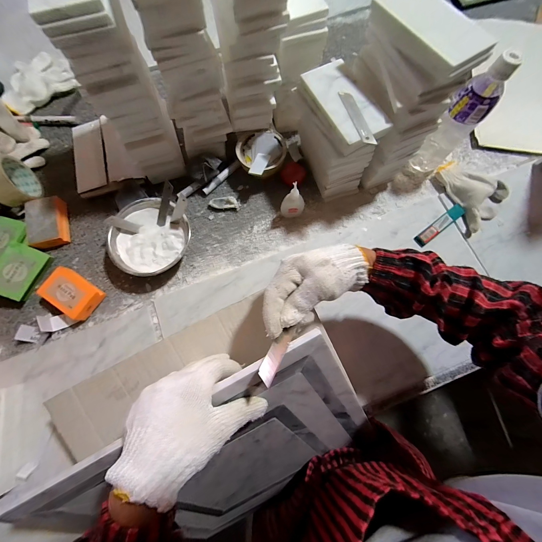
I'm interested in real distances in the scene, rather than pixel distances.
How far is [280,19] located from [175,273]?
42.7 cm

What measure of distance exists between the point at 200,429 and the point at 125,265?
32.0cm

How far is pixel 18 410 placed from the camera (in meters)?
0.391

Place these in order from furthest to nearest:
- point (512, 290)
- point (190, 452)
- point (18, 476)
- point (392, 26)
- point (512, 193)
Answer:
point (512, 193), point (18, 476), point (392, 26), point (512, 290), point (190, 452)

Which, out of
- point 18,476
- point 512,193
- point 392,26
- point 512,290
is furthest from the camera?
point 512,193

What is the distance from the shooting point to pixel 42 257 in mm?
449

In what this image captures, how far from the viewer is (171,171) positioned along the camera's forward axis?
47.8 centimetres

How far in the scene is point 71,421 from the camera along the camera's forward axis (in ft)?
1.102

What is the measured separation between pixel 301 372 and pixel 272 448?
170mm

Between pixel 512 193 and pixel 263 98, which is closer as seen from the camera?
pixel 263 98

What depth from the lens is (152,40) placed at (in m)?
0.291

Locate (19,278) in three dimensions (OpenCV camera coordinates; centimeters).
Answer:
(-45.0, 1.4, 42.6)

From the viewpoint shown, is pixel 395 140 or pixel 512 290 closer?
pixel 512 290

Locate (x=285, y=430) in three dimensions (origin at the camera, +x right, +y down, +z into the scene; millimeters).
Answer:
(20, 218, 325)

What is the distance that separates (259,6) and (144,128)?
0.242 meters

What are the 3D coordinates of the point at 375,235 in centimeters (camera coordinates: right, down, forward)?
(20.9, -7.1, 47.5)

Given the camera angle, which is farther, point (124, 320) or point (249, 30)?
point (124, 320)

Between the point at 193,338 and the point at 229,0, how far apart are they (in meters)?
0.442

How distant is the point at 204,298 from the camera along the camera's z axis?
0.446 meters

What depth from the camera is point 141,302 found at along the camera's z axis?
449 mm

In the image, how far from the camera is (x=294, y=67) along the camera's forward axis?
415 millimetres

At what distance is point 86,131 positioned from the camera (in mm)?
511

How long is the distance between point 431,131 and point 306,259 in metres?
0.334
